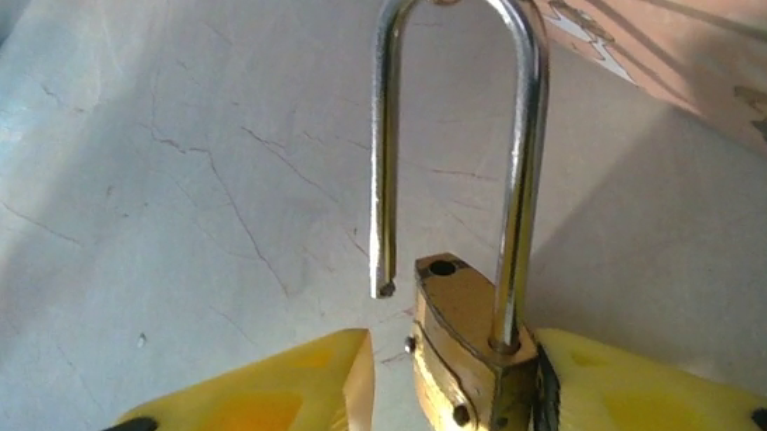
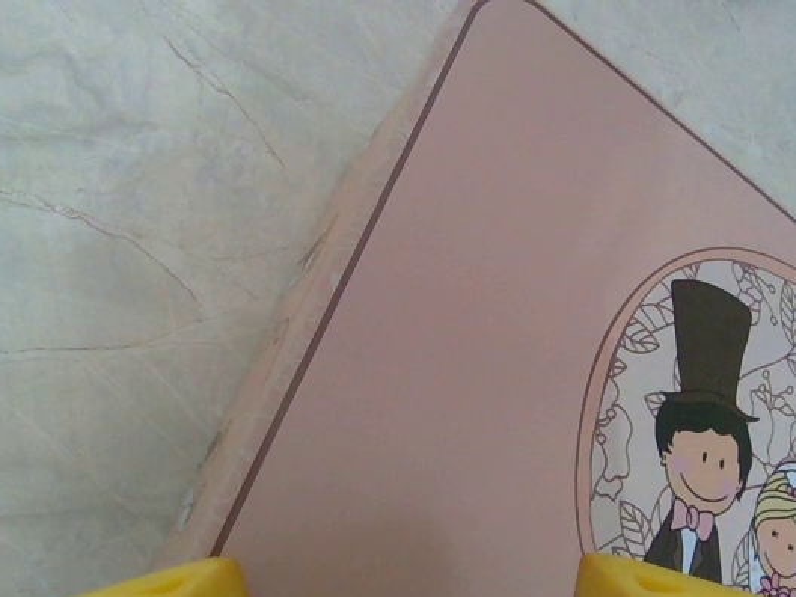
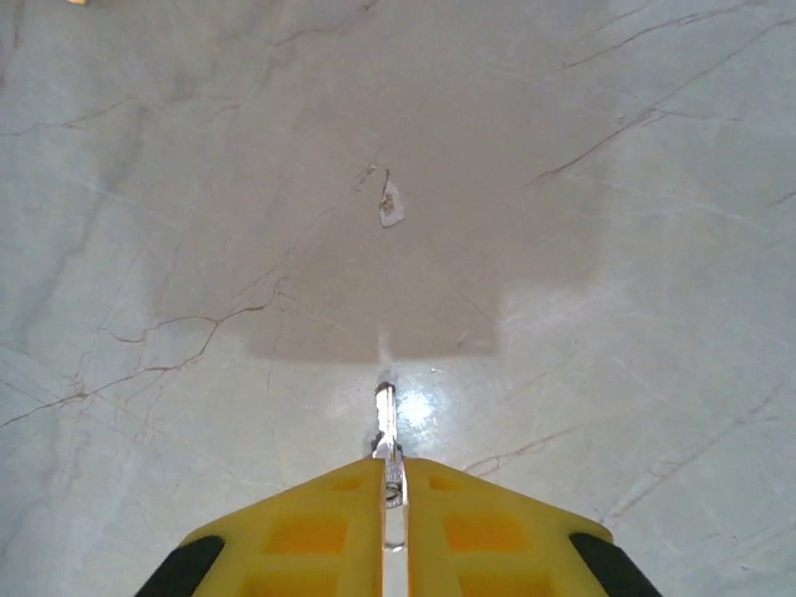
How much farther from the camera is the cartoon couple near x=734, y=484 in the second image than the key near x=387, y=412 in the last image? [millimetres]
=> 21 millimeters
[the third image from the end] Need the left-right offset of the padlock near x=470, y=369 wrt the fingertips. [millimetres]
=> Right: 3 millimeters
